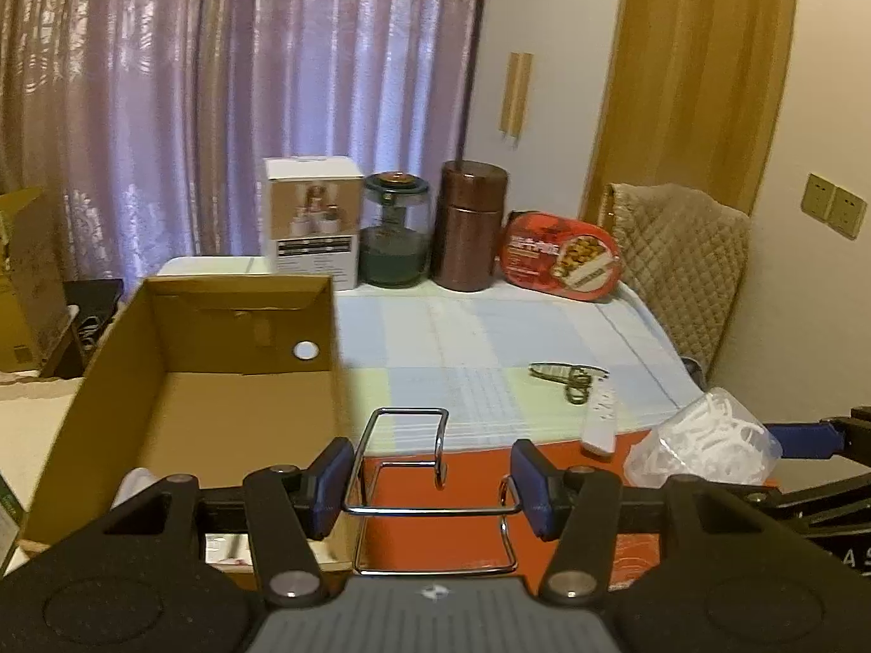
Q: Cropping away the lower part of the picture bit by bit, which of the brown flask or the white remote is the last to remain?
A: The brown flask.
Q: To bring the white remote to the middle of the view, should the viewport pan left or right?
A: Right.
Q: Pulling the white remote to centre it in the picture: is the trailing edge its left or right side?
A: Right.
